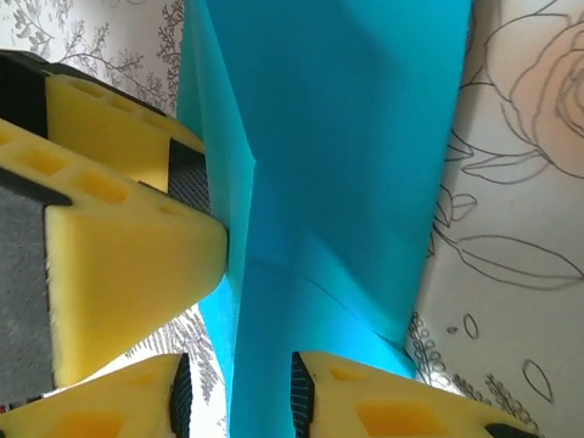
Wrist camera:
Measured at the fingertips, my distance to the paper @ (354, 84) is 63 millimetres.
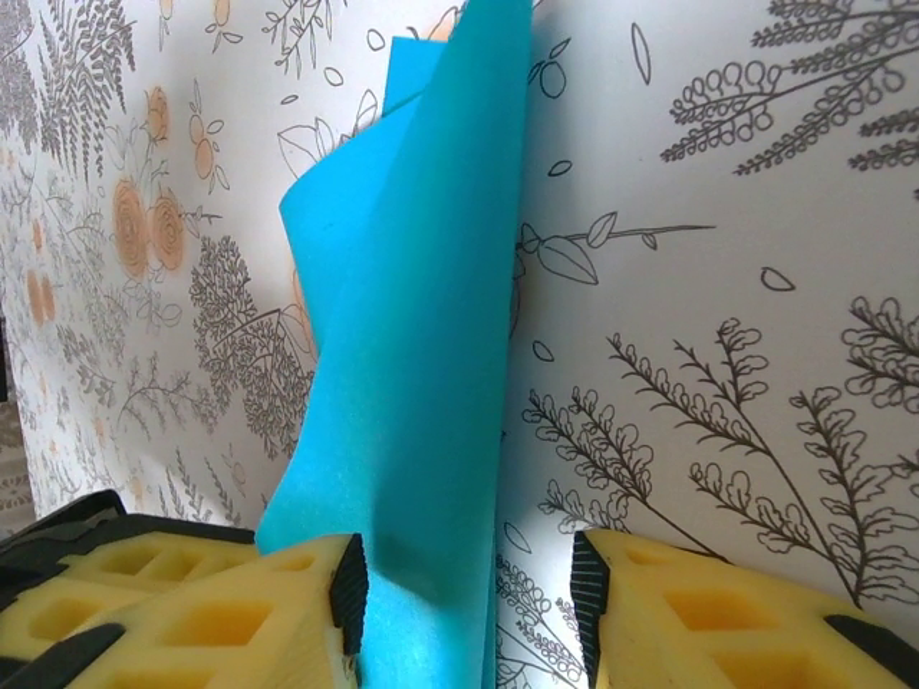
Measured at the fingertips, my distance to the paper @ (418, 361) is 36 millimetres.
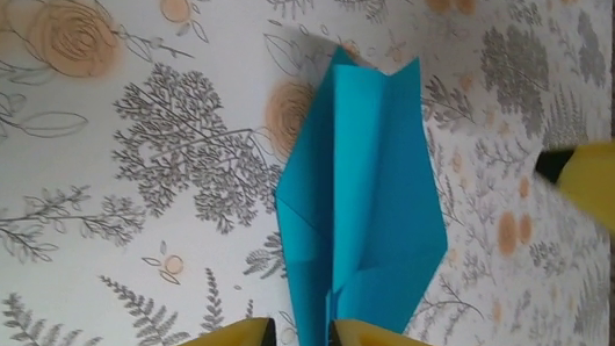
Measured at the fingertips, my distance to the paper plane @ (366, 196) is 133 millimetres.
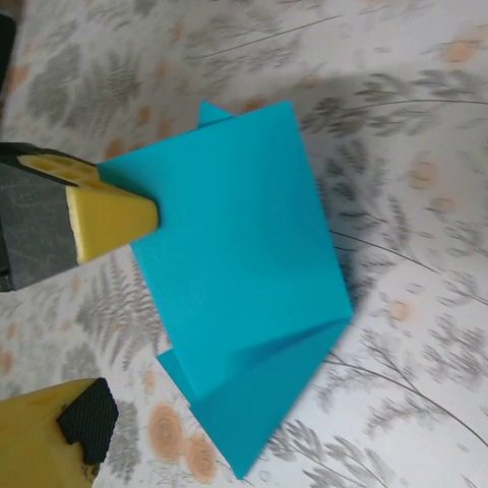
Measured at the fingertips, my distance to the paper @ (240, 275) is 109 millimetres.
